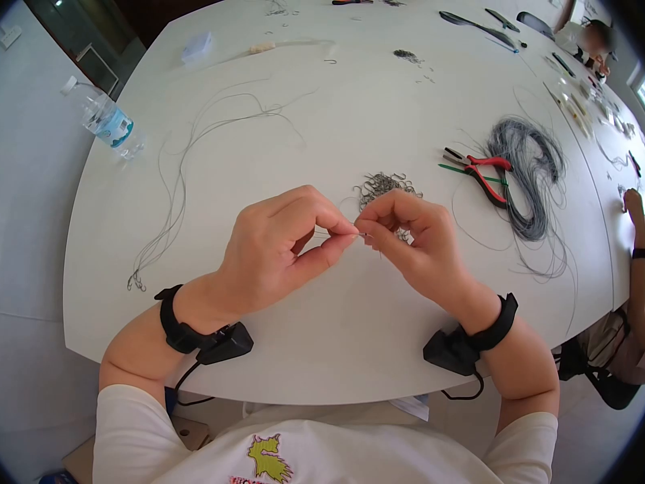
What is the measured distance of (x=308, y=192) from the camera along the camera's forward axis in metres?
0.17

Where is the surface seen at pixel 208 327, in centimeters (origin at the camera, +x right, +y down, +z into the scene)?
(-10.0, 7.6, 19.2)

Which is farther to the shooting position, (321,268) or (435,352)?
(435,352)

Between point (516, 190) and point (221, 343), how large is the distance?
0.44m

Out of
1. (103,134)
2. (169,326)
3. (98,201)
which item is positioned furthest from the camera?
(98,201)

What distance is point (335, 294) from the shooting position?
30.0 cm

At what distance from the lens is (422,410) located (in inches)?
12.94

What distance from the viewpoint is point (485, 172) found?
28.6 cm

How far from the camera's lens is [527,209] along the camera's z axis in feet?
0.90

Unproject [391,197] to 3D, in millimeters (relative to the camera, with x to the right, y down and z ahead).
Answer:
(57, -36, 196)

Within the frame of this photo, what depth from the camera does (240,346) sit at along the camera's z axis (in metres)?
0.23

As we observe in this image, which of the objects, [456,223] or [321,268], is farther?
[456,223]

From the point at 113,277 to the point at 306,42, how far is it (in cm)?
56.0

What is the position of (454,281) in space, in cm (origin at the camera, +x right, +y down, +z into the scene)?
(11.2, 3.3, 18.7)

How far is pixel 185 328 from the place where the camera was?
0.619 ft

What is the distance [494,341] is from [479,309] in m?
0.05

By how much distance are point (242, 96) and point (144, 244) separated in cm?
28.4

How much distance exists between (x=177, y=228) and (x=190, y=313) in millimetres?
165

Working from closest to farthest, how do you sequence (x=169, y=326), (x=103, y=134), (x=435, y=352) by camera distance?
(x=169, y=326) → (x=435, y=352) → (x=103, y=134)

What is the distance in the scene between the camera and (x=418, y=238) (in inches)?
7.71

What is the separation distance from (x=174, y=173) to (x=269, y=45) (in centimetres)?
33.5

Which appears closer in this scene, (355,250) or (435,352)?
(435,352)

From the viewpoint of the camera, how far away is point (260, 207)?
0.561 feet
